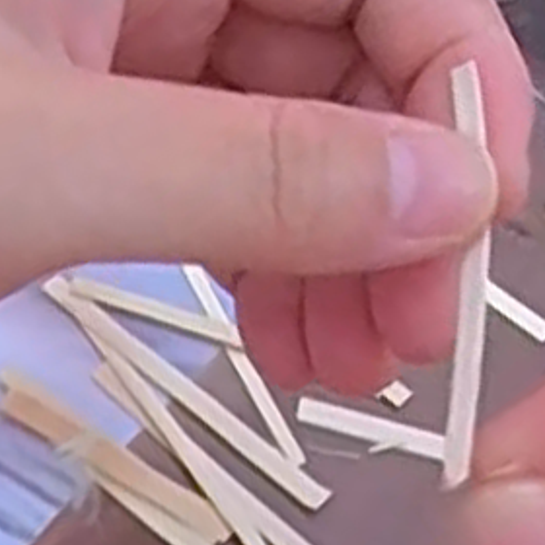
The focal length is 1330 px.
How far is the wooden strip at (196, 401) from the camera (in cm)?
25.2
